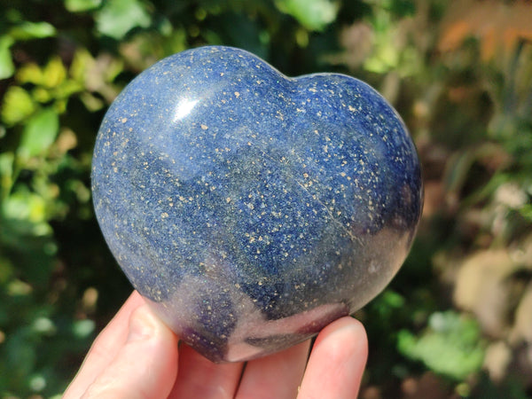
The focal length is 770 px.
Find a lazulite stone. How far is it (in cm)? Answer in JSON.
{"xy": [254, 198], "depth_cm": 20.8}
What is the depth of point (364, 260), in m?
0.216
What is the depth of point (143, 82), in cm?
22.0
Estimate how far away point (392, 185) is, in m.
0.216
